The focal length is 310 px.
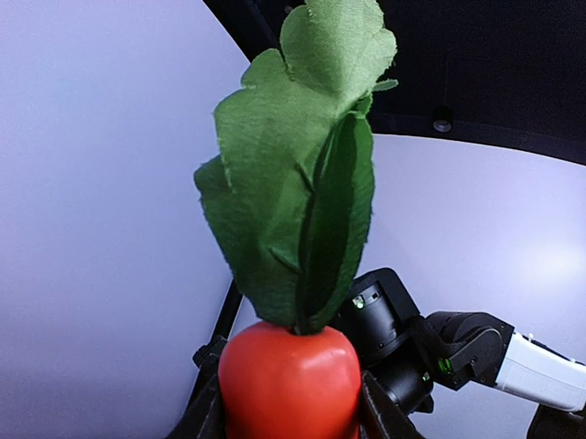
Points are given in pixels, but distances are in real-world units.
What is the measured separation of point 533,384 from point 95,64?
2.300ft

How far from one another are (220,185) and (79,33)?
0.501m

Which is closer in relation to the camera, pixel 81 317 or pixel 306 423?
pixel 306 423

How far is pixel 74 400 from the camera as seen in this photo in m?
0.429

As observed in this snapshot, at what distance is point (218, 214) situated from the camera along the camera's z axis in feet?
0.241

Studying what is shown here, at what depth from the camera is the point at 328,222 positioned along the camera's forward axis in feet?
0.227

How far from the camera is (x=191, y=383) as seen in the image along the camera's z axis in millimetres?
710

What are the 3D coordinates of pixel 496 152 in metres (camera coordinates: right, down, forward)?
(0.511, -0.165, 0.628)

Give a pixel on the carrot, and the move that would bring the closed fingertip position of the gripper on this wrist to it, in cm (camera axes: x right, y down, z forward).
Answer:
(288,385), offset (-0.2, -1.5, -2.4)

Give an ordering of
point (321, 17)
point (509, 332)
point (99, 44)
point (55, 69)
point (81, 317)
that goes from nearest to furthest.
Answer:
point (321, 17), point (509, 332), point (55, 69), point (99, 44), point (81, 317)

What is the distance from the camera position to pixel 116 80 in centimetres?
43.7

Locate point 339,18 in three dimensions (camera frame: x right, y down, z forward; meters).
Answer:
(0.013, -0.048, 0.063)

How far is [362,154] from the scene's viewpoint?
66mm

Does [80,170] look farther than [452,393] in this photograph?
No

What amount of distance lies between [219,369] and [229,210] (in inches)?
1.74

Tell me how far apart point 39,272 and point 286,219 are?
19.38 inches

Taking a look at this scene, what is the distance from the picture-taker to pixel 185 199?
62.5 centimetres

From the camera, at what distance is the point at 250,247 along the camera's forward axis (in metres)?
0.074
